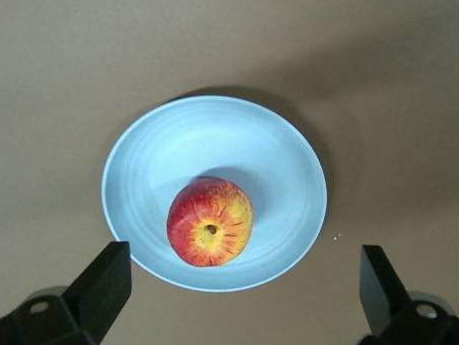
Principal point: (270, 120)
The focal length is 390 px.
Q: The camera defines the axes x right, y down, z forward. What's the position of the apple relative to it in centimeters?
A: (-4.8, 7.6, 30.8)
